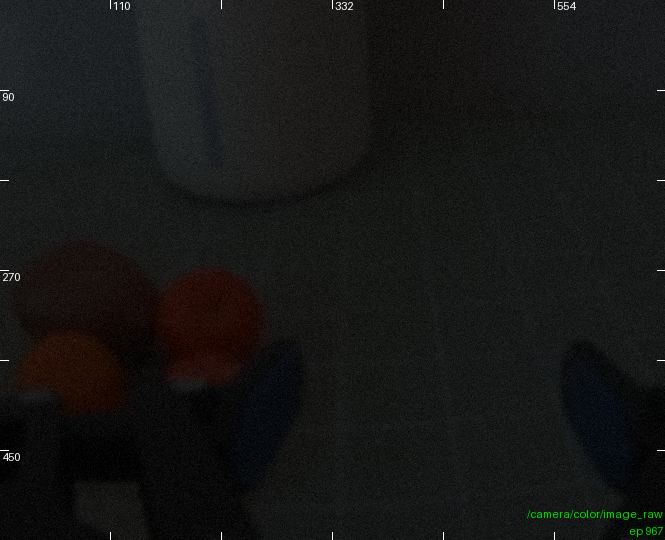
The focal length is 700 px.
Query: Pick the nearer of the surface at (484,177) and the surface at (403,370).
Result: the surface at (403,370)
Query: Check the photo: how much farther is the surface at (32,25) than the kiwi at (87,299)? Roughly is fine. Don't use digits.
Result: twenty-two centimetres
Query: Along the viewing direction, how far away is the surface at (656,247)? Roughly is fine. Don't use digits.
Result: thirty centimetres
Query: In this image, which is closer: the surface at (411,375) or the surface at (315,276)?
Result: the surface at (411,375)
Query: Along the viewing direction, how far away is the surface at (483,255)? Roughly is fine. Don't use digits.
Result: thirty-one centimetres
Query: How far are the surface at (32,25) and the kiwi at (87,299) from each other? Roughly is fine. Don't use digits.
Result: thirty-two centimetres
